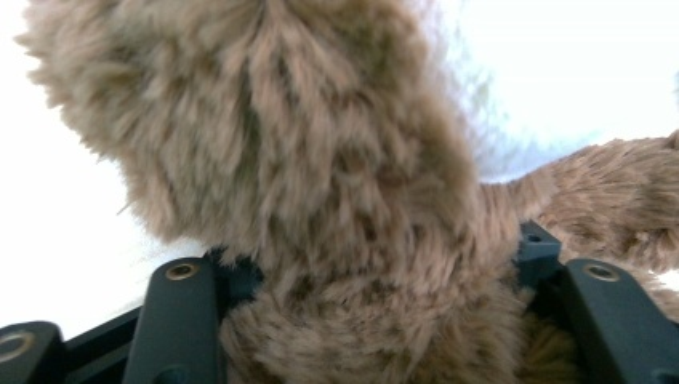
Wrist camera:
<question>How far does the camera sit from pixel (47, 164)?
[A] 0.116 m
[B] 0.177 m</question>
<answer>A</answer>
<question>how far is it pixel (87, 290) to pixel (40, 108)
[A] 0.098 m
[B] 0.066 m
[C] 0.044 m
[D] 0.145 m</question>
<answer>B</answer>
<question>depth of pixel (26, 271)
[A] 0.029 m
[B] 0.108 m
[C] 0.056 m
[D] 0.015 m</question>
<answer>B</answer>
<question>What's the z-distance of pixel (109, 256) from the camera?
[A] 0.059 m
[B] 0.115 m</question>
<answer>B</answer>
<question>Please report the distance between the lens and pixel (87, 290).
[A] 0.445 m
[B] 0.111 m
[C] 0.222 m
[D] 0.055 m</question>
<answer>B</answer>
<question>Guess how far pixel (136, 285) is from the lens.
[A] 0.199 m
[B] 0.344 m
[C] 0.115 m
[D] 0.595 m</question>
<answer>C</answer>
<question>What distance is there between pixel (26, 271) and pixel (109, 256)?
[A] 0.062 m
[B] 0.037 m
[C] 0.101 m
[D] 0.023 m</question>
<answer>D</answer>
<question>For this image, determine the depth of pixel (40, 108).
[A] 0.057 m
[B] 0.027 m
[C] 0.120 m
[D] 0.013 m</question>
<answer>C</answer>
